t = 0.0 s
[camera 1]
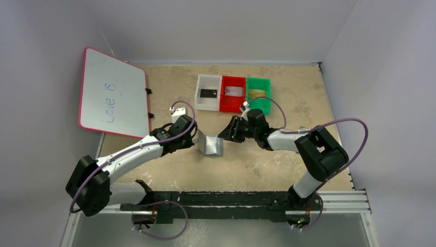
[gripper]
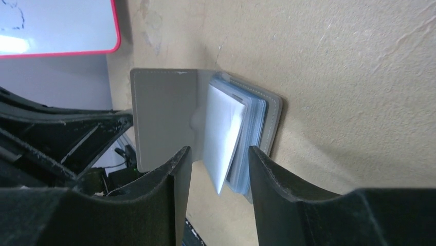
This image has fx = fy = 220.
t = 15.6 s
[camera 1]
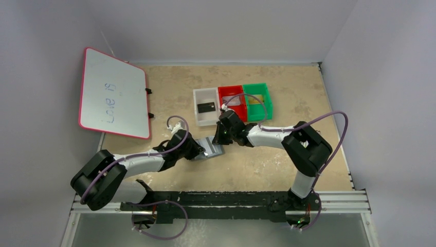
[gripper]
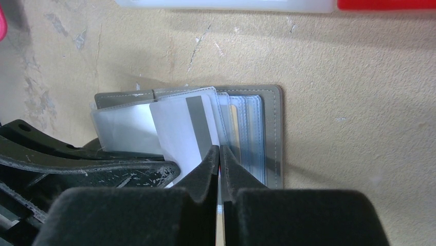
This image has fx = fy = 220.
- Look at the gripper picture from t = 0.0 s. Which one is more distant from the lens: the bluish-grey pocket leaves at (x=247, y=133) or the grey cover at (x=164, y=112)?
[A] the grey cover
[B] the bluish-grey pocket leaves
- [A]
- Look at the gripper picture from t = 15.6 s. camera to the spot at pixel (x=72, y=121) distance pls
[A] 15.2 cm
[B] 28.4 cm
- [B]
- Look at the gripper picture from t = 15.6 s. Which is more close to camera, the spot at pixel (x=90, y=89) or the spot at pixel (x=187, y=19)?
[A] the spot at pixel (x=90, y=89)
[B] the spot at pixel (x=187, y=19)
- [B]
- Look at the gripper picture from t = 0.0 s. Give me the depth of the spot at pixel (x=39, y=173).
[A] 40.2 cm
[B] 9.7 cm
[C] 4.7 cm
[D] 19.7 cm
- [D]
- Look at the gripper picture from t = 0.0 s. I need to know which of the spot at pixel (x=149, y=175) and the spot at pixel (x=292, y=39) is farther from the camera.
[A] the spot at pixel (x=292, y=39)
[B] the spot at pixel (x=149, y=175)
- [A]
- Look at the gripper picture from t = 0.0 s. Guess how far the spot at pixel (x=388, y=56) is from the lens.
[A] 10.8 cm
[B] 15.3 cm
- [A]
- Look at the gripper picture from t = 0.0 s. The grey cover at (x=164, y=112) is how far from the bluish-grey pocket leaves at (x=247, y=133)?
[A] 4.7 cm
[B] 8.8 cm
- [B]
